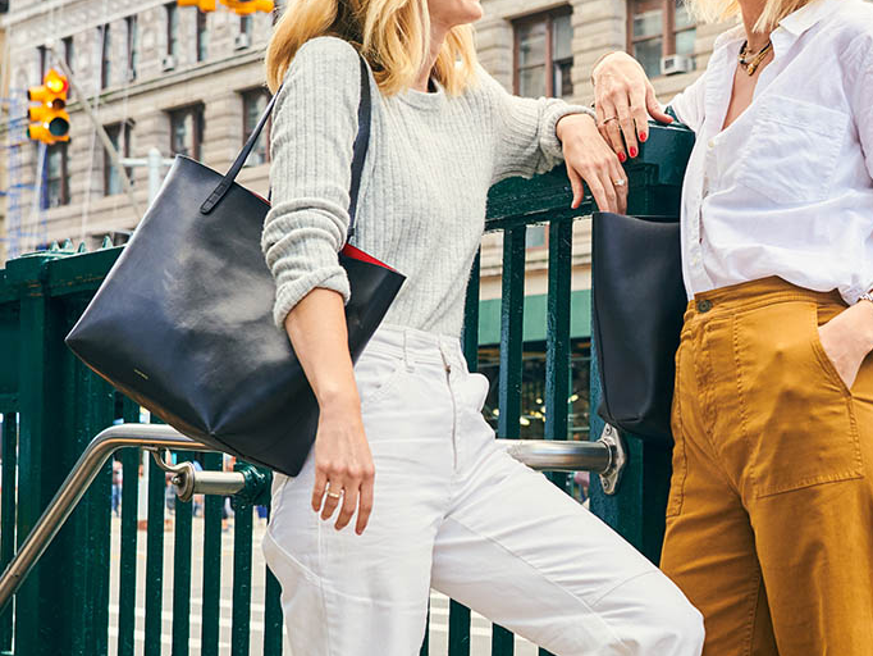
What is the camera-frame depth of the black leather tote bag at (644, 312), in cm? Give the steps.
Edge pixels: (639, 218), (639, 438)
Real size across the line of sight ~ 37.7 cm
Size in the image = 438 - 218 = 220 px
Focal length ~ 1850 px
Depth = focal length * real size / size in the image = 1850 * 37.7 / 220 = 317.0 cm
